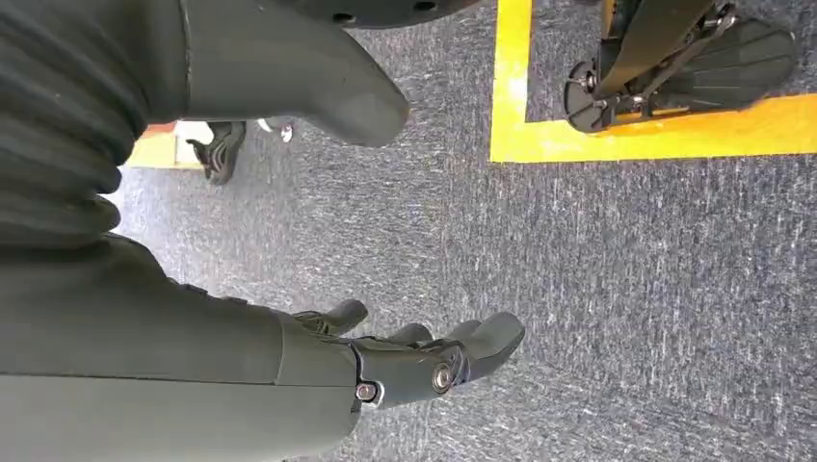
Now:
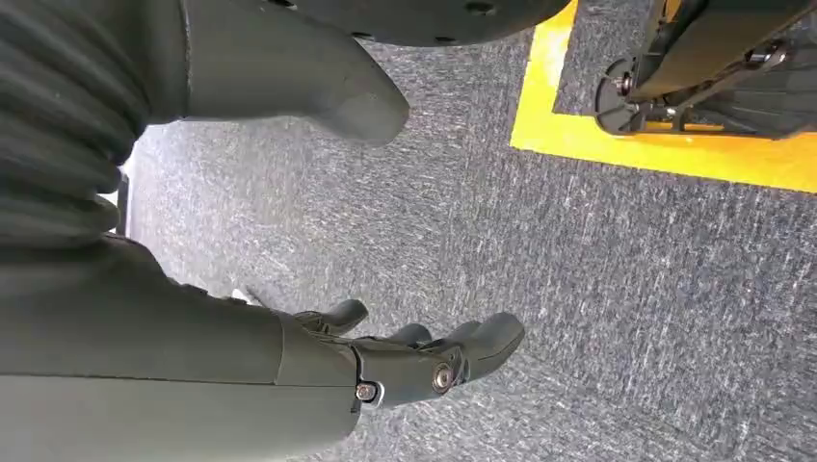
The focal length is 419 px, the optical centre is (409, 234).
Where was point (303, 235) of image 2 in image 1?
[298, 285]
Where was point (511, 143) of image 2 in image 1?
[491, 159]
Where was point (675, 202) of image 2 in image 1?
[660, 186]
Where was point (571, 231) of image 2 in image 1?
[565, 232]
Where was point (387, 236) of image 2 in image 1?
[383, 270]
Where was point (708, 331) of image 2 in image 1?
[719, 307]
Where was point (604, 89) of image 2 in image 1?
[570, 92]
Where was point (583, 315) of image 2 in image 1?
[592, 314]
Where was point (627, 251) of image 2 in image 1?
[623, 242]
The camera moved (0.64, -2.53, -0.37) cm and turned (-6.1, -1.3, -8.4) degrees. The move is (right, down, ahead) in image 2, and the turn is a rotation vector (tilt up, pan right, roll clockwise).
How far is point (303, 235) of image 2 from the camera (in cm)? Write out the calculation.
Same point in image 1: (298, 285)
Lens distortion: small
Corrected for the turn = (298, 285) rotated by (6.1, 1.3, 8.4) degrees = (306, 224)
Parallax in y = 224 - 235 = -11 px
Pixels from centre = 224 - 234 = -10 px
Depth = (focal length · move down - pixels from centre · move ahead) / parallax = (419 · (-2.53) - (-10) · (-0.37)) / (-11) = (-1060.07 - 3.7) / (-11) = -1063.77 / (-11) = 96.7 cm
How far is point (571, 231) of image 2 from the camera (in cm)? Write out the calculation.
Same point in image 1: (565, 232)
Lens distortion: small
Corrected for the turn = (565, 232) rotated by (6.1, 1.3, 8.4) degrees = (578, 211)
Parallax in y = 211 - 231 = -20 px
Pixels from centre = 211 - 234 = -23 px
Depth = (focal length · move down - pixels from centre · move ahead) / parallax = (419 · (-2.53) - (-23) · (-0.37)) / (-20) = (-1060.07 - 8.51) / (-20) = -1068.58 / (-20) = 53.4 cm
